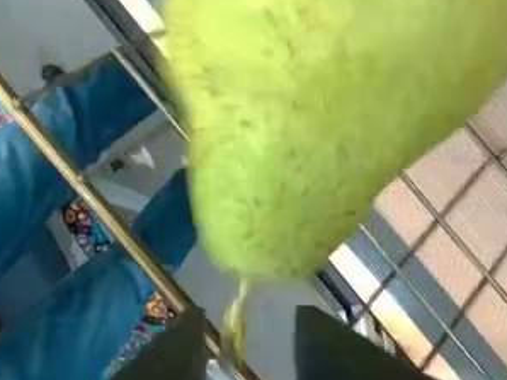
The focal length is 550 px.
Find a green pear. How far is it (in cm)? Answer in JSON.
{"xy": [349, 26], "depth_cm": 8.4}
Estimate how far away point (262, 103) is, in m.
0.088
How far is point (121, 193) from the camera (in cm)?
161.4
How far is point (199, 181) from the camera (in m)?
0.098
